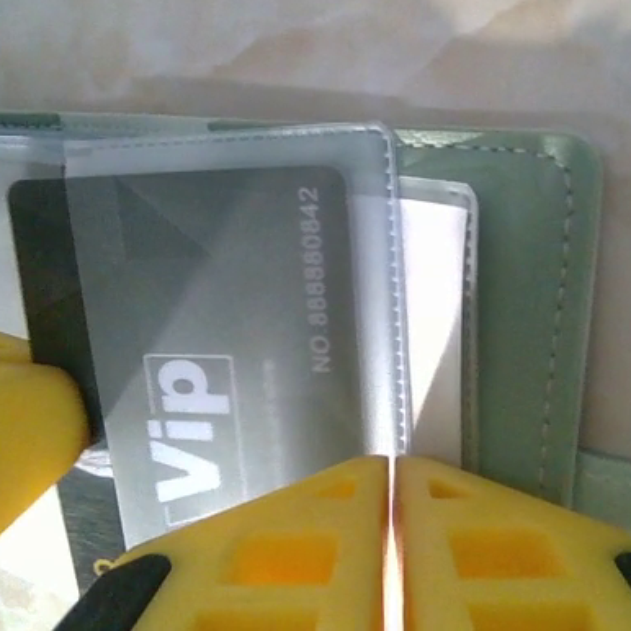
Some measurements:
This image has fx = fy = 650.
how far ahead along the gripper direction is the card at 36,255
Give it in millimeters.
21

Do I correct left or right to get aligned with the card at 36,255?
left

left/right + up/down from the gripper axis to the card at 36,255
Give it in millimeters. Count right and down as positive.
-56, -28

